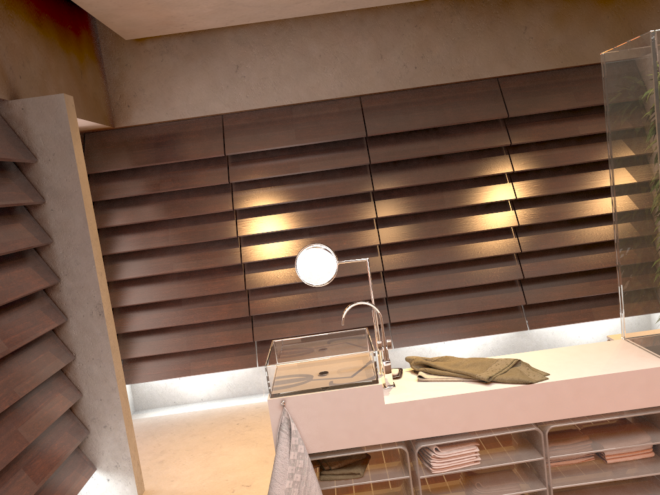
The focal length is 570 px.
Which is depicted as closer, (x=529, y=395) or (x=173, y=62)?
(x=529, y=395)

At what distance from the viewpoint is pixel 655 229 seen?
2.09m

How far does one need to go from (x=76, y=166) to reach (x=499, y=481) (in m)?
2.29

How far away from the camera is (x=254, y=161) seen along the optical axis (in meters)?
3.99

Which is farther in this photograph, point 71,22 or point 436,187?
point 436,187

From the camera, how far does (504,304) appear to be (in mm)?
4083

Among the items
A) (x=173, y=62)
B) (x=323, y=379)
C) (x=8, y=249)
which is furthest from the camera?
(x=173, y=62)

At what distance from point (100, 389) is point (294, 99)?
226 centimetres

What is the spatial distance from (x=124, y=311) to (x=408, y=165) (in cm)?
228

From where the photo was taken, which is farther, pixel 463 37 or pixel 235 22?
pixel 463 37

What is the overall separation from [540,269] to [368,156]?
146 centimetres

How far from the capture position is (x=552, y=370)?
2.21 metres

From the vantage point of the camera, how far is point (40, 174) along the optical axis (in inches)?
104

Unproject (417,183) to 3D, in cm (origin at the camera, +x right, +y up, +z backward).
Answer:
(61, 44, -396)

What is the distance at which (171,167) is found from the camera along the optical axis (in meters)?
4.00

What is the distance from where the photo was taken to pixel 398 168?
4019 mm

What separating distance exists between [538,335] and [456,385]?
2.35 meters

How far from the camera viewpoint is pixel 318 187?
399 centimetres

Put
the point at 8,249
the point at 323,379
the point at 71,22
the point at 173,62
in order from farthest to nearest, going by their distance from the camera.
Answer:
1. the point at 173,62
2. the point at 71,22
3. the point at 8,249
4. the point at 323,379

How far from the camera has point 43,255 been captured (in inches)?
106

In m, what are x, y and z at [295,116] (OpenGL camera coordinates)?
(-0.24, 0.92, -4.01)

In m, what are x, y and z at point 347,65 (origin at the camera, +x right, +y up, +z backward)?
(0.12, 1.26, -3.94)

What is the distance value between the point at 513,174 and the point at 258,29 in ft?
6.70
